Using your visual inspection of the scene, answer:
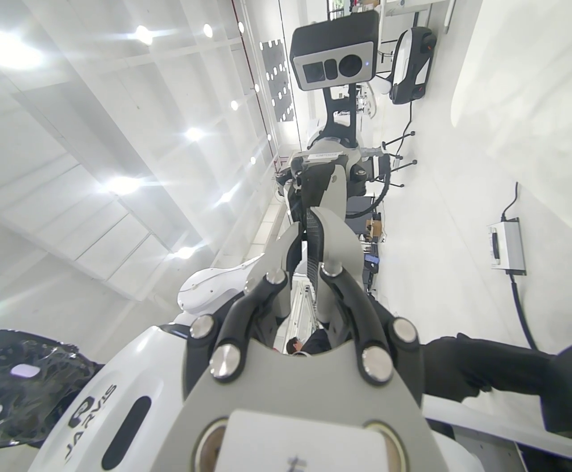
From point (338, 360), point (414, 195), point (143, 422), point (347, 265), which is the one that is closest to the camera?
point (338, 360)

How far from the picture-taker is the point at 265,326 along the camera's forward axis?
78 millimetres

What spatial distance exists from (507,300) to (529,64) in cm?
131.0

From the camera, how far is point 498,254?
3.394ft

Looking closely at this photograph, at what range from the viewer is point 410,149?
8.989 feet

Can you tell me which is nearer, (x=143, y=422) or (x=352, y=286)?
(x=352, y=286)

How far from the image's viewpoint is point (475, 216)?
1330 mm

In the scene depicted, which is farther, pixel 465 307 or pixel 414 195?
pixel 414 195

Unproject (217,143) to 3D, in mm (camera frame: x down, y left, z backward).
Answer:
(-1917, 2134, -4927)

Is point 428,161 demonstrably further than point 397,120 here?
No

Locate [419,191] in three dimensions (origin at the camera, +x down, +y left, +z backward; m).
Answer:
(-0.346, -1.373, -2.343)

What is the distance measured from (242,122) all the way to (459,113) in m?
6.223

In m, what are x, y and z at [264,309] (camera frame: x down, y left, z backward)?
(0.034, 0.015, -0.076)

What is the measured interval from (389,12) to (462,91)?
2385 millimetres

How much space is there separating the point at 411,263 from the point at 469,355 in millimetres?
2066

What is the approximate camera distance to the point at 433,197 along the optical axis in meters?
1.963

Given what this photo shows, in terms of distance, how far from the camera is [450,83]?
1755 millimetres

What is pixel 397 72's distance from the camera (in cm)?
232.3

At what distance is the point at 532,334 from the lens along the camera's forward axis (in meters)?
0.893

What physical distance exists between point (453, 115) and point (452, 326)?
1779mm

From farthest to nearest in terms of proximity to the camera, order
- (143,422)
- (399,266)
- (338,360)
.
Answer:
(399,266) > (143,422) > (338,360)

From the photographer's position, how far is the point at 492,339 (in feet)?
3.733

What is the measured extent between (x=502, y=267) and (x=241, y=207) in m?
5.585
